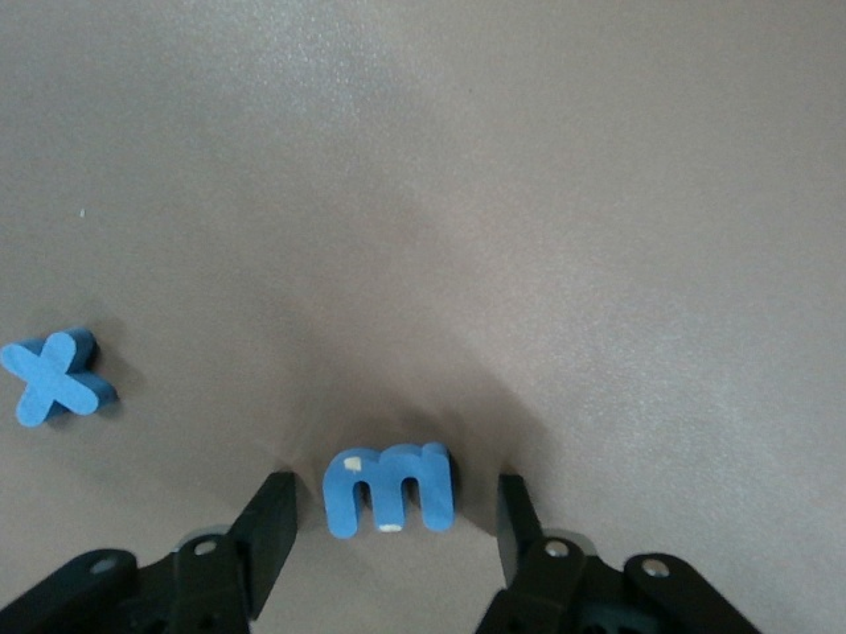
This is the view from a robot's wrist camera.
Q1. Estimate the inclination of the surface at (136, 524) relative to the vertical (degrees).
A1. 90

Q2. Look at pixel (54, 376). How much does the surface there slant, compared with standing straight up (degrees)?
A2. 89

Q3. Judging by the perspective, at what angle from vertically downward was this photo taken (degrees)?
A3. 8

